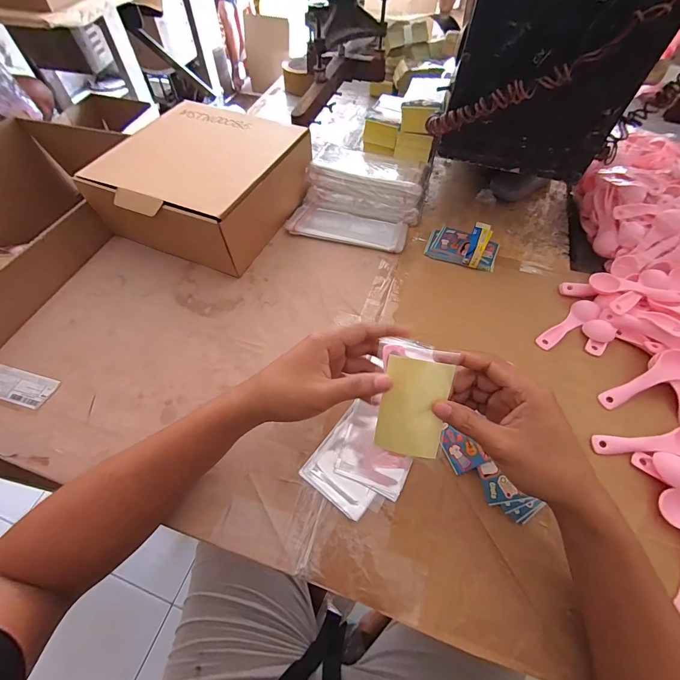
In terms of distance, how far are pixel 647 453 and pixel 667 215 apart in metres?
0.339

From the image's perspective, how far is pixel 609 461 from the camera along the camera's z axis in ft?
1.234

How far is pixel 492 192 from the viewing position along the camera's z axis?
1.980 feet

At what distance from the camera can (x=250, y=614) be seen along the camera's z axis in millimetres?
472

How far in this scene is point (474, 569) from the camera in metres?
0.327

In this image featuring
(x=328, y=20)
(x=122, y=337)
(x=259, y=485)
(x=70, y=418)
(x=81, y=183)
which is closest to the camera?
(x=259, y=485)

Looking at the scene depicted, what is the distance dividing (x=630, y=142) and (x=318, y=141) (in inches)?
22.48

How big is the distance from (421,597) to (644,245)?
1.820 feet

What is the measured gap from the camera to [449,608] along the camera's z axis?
312 mm

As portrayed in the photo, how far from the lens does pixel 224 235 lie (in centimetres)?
44.8

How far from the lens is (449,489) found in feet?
1.184

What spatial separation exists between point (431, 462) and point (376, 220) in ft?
1.334

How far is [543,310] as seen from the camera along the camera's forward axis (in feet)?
1.580

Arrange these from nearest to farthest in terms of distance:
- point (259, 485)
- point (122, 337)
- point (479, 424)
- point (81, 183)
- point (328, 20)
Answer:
1. point (479, 424)
2. point (259, 485)
3. point (122, 337)
4. point (81, 183)
5. point (328, 20)

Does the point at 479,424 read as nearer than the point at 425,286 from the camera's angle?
Yes

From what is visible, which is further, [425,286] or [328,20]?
[328,20]

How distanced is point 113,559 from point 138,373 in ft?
0.665

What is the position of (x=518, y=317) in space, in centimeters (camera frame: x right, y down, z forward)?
(24.9, -3.1, 47.6)

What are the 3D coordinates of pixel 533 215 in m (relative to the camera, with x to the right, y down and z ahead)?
(0.342, -0.221, 0.603)

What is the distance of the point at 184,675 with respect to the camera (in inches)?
17.04

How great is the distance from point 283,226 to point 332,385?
1.231 ft

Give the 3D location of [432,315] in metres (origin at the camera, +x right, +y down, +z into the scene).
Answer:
(0.133, -0.035, 0.490)

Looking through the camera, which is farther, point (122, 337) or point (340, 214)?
point (340, 214)
